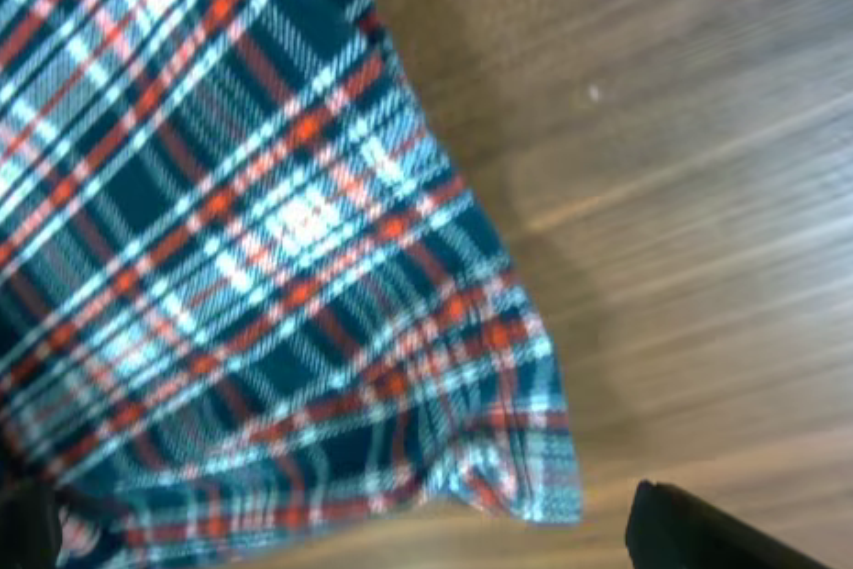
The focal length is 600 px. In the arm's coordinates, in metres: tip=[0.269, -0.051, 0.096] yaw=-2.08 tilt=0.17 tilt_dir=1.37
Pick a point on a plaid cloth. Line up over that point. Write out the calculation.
Plaid cloth: at (132, 219)
Going straight down, the gripper lands at: (411, 260)
Offset right in the picture ≈ -0.088 m
Offset up in the picture ≈ 0.008 m
Picture right, in the arm's axes = (cos(yaw), sin(yaw)) = (cos(-2.08), sin(-2.08)) = (-0.487, -0.873)
Picture up, in the arm's axes = (-sin(yaw), cos(yaw)) = (0.873, -0.487)
Move = offset right × picture right + offset up × picture up = -0.088 × (-0.487, -0.873) + 0.008 × (0.873, -0.487) = (0.050, 0.073) m
New position = tip + move = (0.269, -0.051) + (0.050, 0.073) = (0.319, 0.022) m
Length of the move = √(0.050² + 0.073²) = 0.088 m
Lined up already (within 0.02 m)? 0.088 ≥ 0.02, so no
